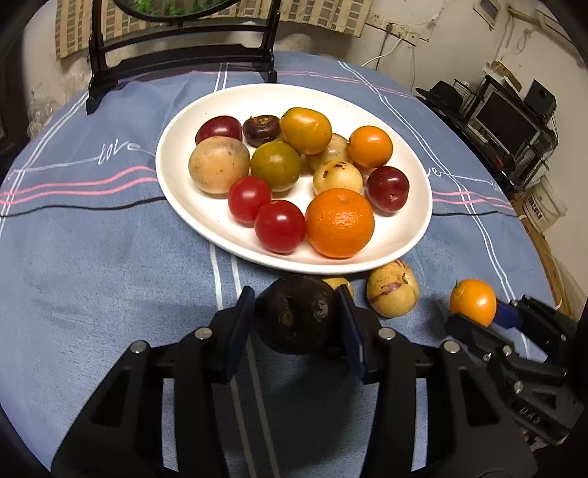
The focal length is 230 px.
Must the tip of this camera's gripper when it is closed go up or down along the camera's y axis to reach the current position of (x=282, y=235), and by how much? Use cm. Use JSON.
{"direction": "up", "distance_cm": 3.3}

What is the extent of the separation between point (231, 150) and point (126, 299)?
0.123m

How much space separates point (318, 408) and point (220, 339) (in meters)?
0.080

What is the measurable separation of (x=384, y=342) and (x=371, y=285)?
0.228ft

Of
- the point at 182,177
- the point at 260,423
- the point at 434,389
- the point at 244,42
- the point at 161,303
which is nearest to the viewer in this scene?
the point at 434,389

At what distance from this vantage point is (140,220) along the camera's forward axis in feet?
0.475

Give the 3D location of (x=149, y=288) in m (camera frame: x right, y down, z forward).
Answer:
(-0.093, 0.036, 0.121)

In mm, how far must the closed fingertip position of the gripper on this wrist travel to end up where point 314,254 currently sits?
31

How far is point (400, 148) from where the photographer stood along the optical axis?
0.228 metres

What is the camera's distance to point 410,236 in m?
0.152

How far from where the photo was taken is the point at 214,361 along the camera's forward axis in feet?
0.217

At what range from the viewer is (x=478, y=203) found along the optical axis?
247 mm

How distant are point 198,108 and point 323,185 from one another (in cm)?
15.8

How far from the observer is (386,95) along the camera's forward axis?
38.9 cm

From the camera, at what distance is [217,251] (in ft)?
0.462

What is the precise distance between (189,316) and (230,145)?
0.115 metres

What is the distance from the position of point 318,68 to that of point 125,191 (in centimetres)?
46.9

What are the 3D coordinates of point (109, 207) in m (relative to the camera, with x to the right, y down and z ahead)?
(-0.157, -0.022, 0.144)

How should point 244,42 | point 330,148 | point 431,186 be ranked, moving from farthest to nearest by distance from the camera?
point 244,42, point 431,186, point 330,148

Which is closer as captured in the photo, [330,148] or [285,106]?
[330,148]

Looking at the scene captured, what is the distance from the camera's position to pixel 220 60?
317 mm

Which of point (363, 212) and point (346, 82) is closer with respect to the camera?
point (363, 212)

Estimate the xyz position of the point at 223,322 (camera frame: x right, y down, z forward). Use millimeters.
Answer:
(-29, 37, 87)

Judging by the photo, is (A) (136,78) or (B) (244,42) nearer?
(A) (136,78)

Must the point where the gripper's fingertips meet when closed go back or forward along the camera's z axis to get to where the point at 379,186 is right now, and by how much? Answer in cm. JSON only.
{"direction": "forward", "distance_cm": 4.0}

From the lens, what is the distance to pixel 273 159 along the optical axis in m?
0.155

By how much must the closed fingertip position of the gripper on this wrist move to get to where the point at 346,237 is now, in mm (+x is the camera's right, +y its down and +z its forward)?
(31, -32, 1)
